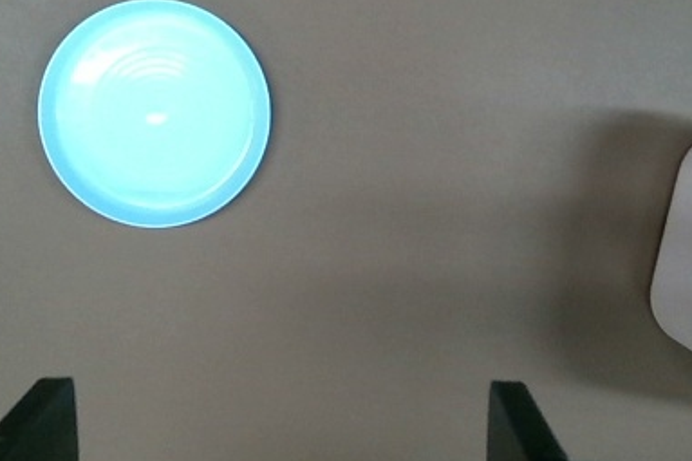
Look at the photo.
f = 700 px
1. quick check: the blue plate at 156,114 left or right of the tool tip
left
2. I need the approach-axis distance from the fingertips to the blue plate at 156,114. (Unit: cm)
41.9
3. How big a vertical shift, in the end effector's frame, aims the gripper at the blue plate at 156,114, in cm?
up by 6.0
